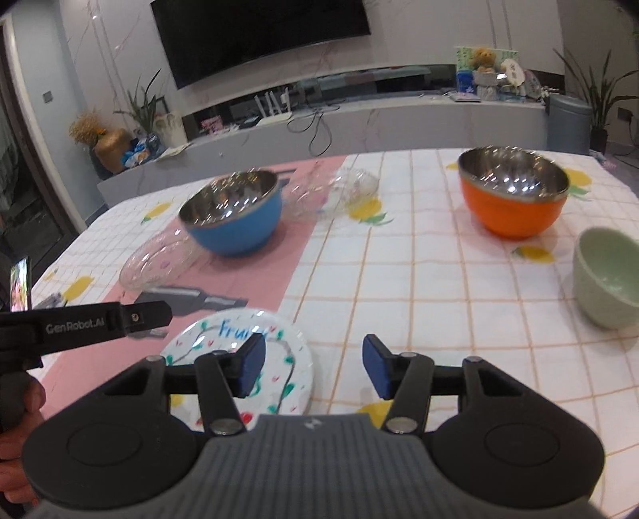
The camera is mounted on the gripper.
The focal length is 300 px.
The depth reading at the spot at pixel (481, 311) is 21.0 centimetres.
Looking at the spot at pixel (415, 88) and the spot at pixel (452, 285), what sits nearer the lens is the spot at pixel (452, 285).
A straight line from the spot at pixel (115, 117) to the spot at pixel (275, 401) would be 252.4 centimetres long.
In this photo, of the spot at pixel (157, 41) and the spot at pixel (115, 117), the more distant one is the spot at pixel (115, 117).
